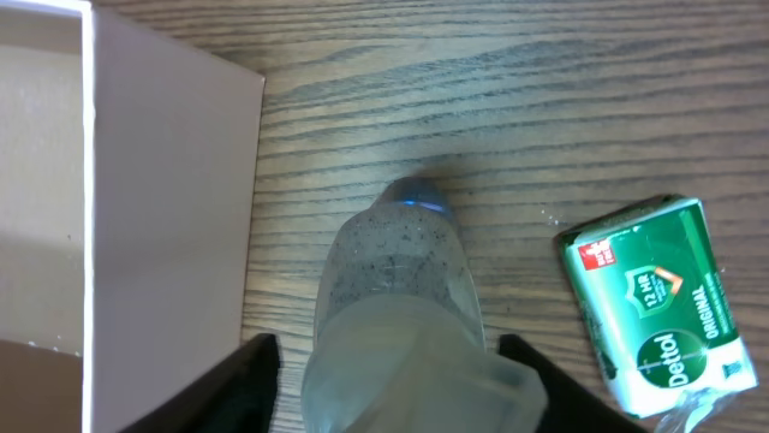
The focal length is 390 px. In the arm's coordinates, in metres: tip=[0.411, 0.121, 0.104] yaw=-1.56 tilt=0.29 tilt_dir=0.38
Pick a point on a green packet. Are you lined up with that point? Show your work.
Green packet: at (639, 260)
Going straight down, the gripper lands at: (405, 248)
Gap right in the picture ~ 0.101 m
Gap up in the picture ~ 0.005 m (measured in the arm's xy plane; from this camera angle, the point appears below the landing spot)
Picture right, in the arm's axes = (cos(yaw), sin(yaw)) = (cos(-1.56), sin(-1.56)) = (0.011, -1.000)
Picture up, in the arm's axes = (-sin(yaw), cos(yaw)) = (1.000, 0.011)
Move = gap right * picture right + gap up * picture up = 0.101 * (0.011, -1.000) + 0.005 * (1.000, 0.011) = (0.006, -0.101) m
Target = tip + move = (0.411, 0.121) + (0.006, -0.101) = (0.417, 0.020) m
Length of the move = sqrt(0.006**2 + (-0.101)**2) = 0.101 m
Lined up (within 0.02 m)? 0.101 >= 0.02, so no
